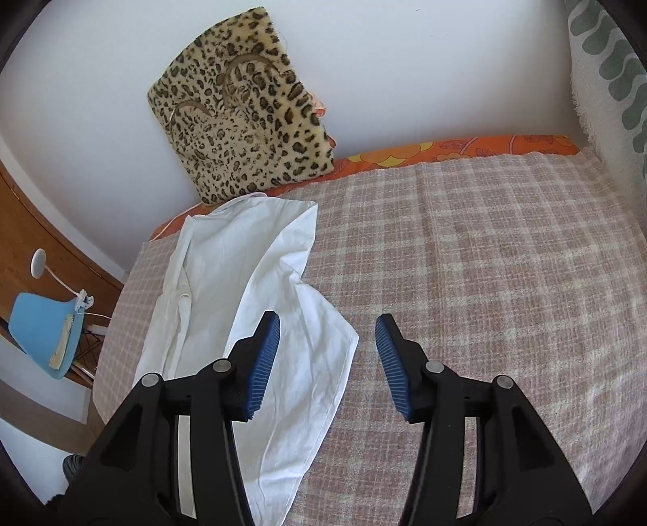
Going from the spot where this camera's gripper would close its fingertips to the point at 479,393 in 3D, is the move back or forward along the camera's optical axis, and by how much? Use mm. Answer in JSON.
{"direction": "back", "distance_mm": 70}

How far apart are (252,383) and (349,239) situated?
10.30 inches

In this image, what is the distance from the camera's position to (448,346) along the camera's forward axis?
19.7 centimetres

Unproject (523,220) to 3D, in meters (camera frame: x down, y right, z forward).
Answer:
(-0.042, 0.235, 0.227)

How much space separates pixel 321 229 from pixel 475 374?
26.5 cm

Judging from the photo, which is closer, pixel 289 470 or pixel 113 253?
pixel 289 470

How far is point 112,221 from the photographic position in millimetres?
955

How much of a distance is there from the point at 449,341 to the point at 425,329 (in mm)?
27

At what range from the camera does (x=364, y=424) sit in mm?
185

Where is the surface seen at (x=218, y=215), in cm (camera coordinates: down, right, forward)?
(-8.5, -21.7, 48.3)

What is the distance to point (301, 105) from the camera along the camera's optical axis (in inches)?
14.13

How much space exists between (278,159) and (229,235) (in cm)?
16.4

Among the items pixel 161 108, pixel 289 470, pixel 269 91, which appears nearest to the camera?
pixel 289 470

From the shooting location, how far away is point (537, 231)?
21.2cm

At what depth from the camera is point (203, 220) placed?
0.468 metres

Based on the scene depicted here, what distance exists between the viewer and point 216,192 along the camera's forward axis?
536 mm

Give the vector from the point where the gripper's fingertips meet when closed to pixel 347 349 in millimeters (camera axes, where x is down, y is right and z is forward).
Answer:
(53, 21, 99)

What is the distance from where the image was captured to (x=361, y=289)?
271 millimetres

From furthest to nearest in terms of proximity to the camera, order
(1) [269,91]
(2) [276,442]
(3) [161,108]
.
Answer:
(3) [161,108]
(1) [269,91]
(2) [276,442]

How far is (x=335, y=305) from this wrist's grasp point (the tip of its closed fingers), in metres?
0.145

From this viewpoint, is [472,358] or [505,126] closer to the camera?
[472,358]

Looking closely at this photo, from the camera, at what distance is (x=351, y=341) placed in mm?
233

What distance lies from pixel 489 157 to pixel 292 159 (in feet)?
1.087

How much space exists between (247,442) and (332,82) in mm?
550

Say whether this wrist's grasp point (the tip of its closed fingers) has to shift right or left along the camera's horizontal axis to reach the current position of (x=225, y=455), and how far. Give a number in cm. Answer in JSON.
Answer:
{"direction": "left", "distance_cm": 2.4}

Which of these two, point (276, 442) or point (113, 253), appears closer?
point (276, 442)

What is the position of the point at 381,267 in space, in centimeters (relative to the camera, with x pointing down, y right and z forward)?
(1.2, 6.4, 27.7)
